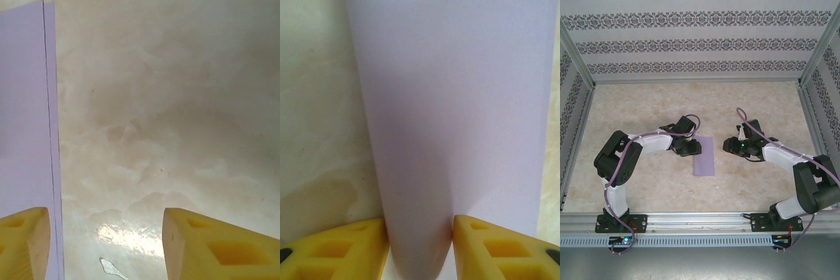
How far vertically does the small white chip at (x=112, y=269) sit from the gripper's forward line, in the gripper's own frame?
6cm down
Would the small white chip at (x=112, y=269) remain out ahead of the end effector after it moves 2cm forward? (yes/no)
Yes
